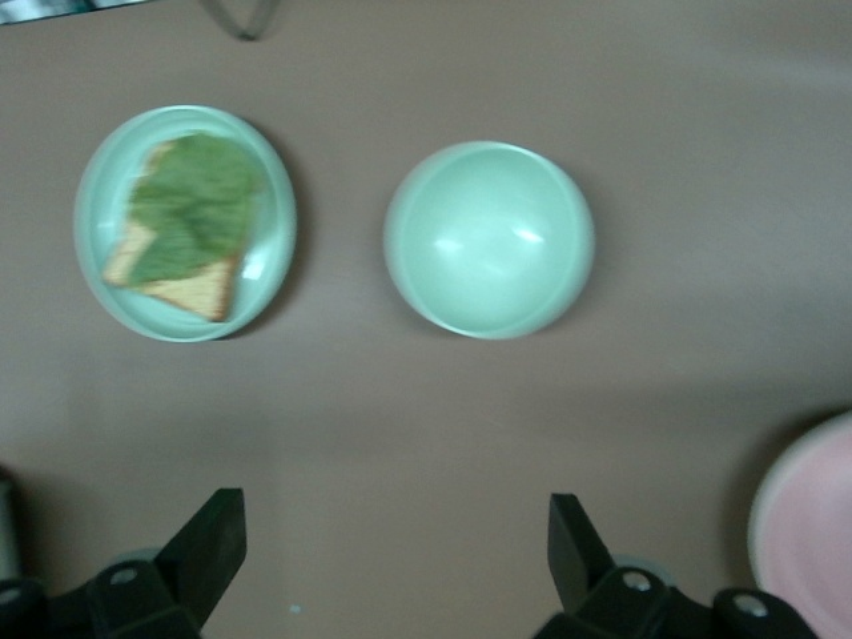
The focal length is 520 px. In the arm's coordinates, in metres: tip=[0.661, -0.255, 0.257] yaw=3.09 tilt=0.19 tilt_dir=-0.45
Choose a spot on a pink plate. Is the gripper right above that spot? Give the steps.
Pink plate: pixel (800, 529)
Going straight down, the gripper lands at: (472, 396)
Gap right in the image ≈ 0.235 m
Gap up in the image ≈ -0.091 m
Image right, in the arm's axes = (cos(yaw), sin(yaw)) = (cos(3.09), sin(3.09)) = (-0.999, 0.052)
Image up, in the arm's axes = (-sin(yaw), cos(yaw)) = (-0.052, -0.999)
Move = gap right · image right + gap up · image up = 0.235 · (-0.999, 0.052) + (-0.091) · (-0.052, -0.999) = (-0.230, 0.103) m
Target = tip + move = (0.661, -0.255) + (-0.230, 0.103) = (0.431, -0.152) m
Distance to move = √((-0.230)² + 0.103²) = 0.252 m
Lined up (within 0.02 m)? 0.252 ≥ 0.02, so no
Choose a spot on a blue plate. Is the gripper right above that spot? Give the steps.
Blue plate: pixel (113, 169)
Going straight down, the gripper lands at: (472, 396)
Gap right in the image ≈ -0.311 m
Gap up in the image ≈ 0.198 m
Image right, in the arm's axes = (cos(yaw), sin(yaw)) = (cos(3.09), sin(3.09)) = (-0.999, 0.052)
Image up, in the arm's axes = (-sin(yaw), cos(yaw)) = (-0.052, -0.999)
Move = gap right · image right + gap up · image up = -0.311 · (-0.999, 0.052) + 0.198 · (-0.052, -0.999) = (0.300, -0.214) m
Target = tip + move = (0.661, -0.255) + (0.300, -0.214) = (0.961, -0.469) m
Distance to move = √(0.300² + (-0.214)²) = 0.369 m
Lined up (within 0.02 m)? 0.369 ≥ 0.02, so no
